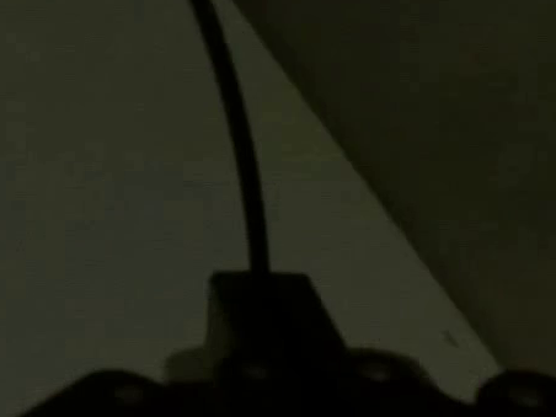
**How distant is the point at (x=233, y=266) from the point at (x=226, y=106) in centimeters? A rough figure will do. Write numbers in words.**
six centimetres

**Distance from the point at (x=111, y=315) to the point at (x=128, y=251) in centimeters? A rough figure will do. Write numbers in words.**
two centimetres

**Say how far the point at (x=431, y=343) is from the point at (x=470, y=238). (in centimeters) A rough figure will do. Write numbers in words.**
three centimetres

**what is distance of the point at (x=128, y=251) to the camera
(in centimeters) A rough figure will do. Write numbers in words.**
twenty-three centimetres

**Find the distance between the point at (x=470, y=238) and the camera. (in centimeters) A rough figure will do. Write numbers in words.**
twenty-five centimetres

**In this picture, how far from the camera is the point at (x=111, y=315) in centimeters? A rough figure will do. Write numbers in words.**
twenty-four centimetres

**Estimate the distance between the camera and the point at (x=431, y=343). (in centimeters) A rough figure will do. Write numbers in words.**
twenty-six centimetres

**Checking: how far is the point at (x=226, y=106) from my camera right now in centimeters? A rough figure will do. Write numbers in words.**
nineteen centimetres

